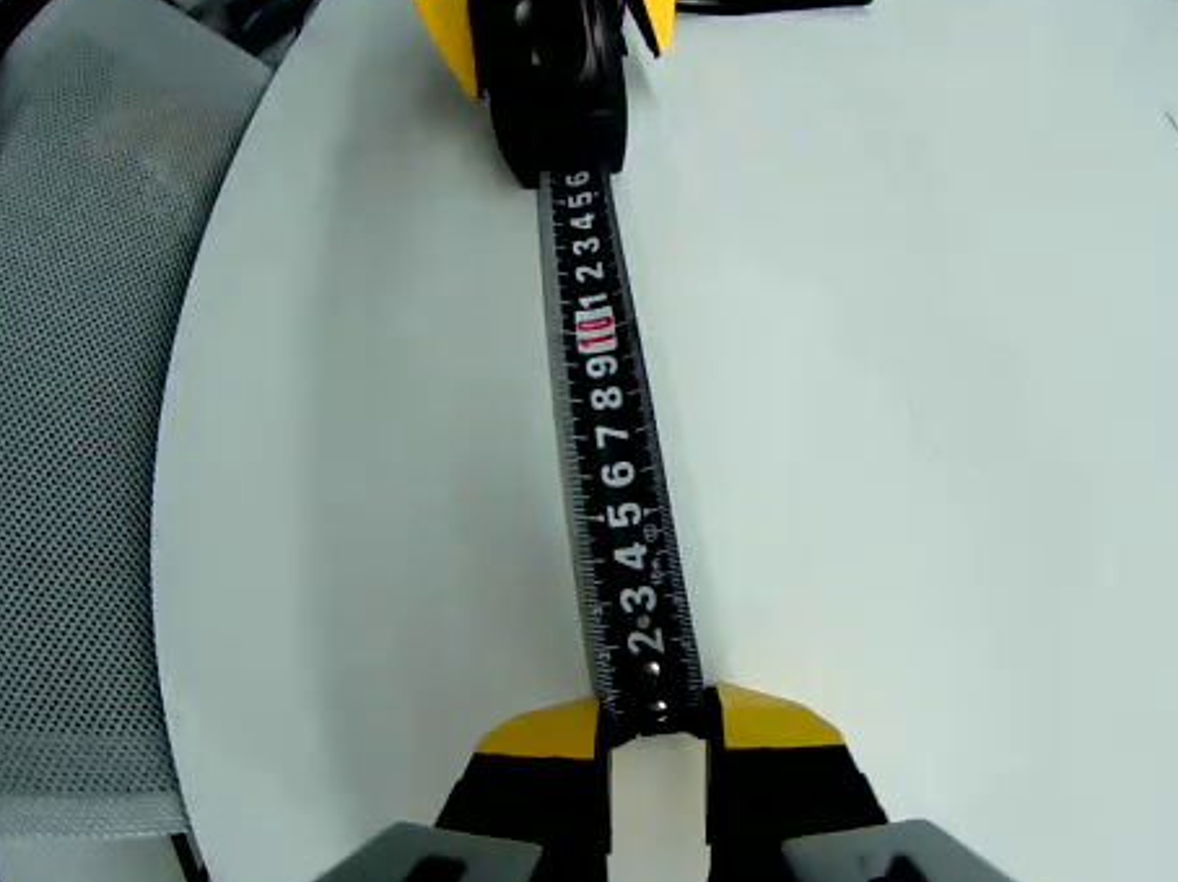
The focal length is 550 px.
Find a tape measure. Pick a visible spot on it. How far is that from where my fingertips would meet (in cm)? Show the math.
Where the fingertips would meet: at (681, 691), depth ≈ 12.5 cm
Tape measure: at (631, 582), depth ≈ 12.2 cm
Ahead = object depth - fingertip depth = 12.2 - 12.5 = -0.3 cm
Right of the fingertips ≈ -1.2 cm
Down from the fingertips ≈ -3.0 cm
Distance = √(ahead² + right² + down²) = √((-0.3)² + (-1.2)² + (-3.0)²) = 3.2 cm
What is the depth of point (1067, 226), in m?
0.16
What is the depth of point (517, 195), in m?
0.17
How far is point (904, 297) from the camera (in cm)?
15.3
